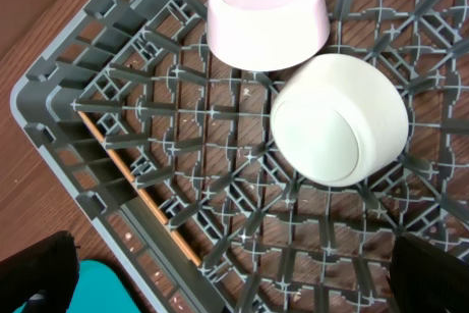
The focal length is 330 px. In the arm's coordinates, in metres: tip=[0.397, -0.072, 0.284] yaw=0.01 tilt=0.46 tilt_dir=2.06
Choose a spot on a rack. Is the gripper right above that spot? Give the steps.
Rack: pixel (217, 201)
Going straight down, the gripper lands at: (284, 162)
Error right in the image ≈ -0.085 m
Error up in the image ≈ -0.059 m
Image right, in the arm's axes = (cos(yaw), sin(yaw)) = (cos(0.01), sin(0.01)) = (1.000, 0.010)
Image up, in the arm's axes = (-sin(yaw), cos(yaw)) = (-0.010, 1.000)
Move = error right × image right + error up × image up = -0.085 × (1.000, 0.010) + (-0.059) × (-0.010, 1.000) = (-0.084, -0.060) m
Goal = tip + move = (0.397, -0.072) + (-0.084, -0.060) = (0.313, -0.132) m
Distance to move = √((-0.084)² + (-0.060)²) = 0.103 m
Lined up (within 0.02 m)? 0.103 ≥ 0.02, so no
